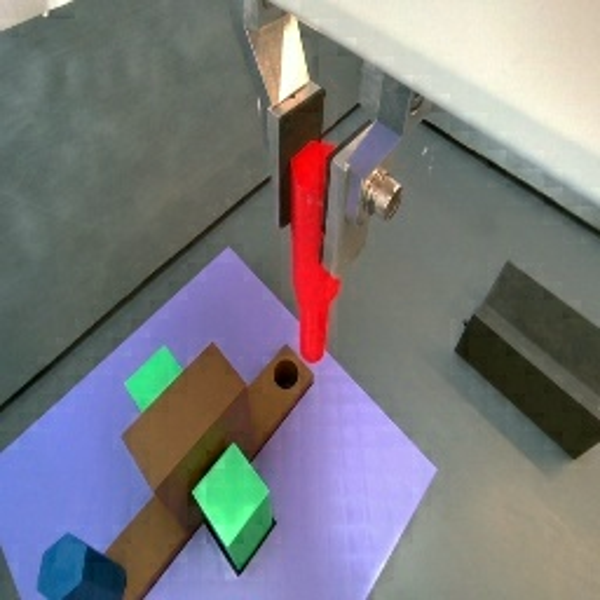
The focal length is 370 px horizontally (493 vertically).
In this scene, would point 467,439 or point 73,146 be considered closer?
point 467,439

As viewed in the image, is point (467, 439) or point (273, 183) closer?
point (273, 183)

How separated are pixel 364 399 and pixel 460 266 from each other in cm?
21.0

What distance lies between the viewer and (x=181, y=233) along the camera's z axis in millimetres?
411

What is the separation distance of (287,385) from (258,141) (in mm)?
258

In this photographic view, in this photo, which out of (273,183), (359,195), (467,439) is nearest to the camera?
(359,195)

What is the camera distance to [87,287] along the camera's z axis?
0.361 metres

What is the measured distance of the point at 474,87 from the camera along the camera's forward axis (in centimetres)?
6.3

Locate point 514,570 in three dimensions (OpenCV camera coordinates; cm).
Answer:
(16.8, 15.3, 27.6)

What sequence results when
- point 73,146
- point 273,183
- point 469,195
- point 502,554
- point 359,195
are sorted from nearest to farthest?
point 359,195 < point 273,183 < point 502,554 < point 73,146 < point 469,195

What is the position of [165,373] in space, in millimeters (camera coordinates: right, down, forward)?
(-79, 33, 228)

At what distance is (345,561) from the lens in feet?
0.755

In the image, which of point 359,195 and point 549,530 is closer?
point 359,195

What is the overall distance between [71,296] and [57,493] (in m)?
0.158

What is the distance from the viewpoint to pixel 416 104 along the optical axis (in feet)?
0.335

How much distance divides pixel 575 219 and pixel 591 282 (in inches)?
3.10

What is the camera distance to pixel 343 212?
0.418ft

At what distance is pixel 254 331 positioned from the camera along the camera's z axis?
0.308 metres

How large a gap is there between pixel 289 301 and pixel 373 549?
0.205m

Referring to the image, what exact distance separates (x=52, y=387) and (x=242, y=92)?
0.318m

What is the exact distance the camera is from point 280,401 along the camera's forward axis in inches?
10.60

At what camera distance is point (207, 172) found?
0.424 meters

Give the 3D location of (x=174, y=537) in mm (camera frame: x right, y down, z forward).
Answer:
(-73, 109, 225)
